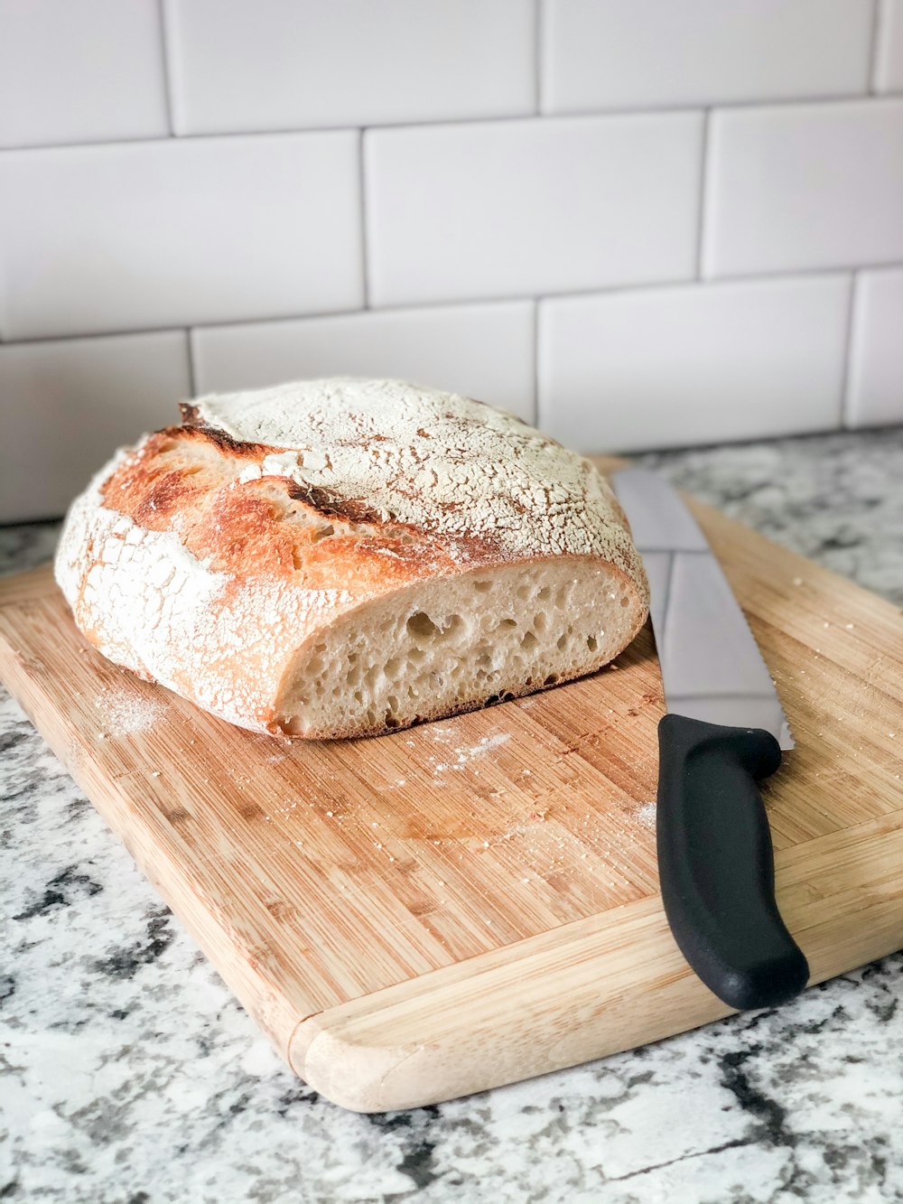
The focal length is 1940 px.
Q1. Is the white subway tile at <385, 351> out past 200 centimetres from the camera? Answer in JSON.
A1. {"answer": false}

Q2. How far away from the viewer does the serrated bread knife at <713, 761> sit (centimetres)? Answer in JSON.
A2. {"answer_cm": 63.2}

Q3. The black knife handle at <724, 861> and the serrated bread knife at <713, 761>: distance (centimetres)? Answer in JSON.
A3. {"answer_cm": 5.5}

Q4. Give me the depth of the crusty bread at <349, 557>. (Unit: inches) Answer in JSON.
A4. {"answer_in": 26.5}

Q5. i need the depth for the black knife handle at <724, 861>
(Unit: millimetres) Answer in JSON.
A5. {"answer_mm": 583}

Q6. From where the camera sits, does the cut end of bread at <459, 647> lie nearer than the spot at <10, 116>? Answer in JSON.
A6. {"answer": true}

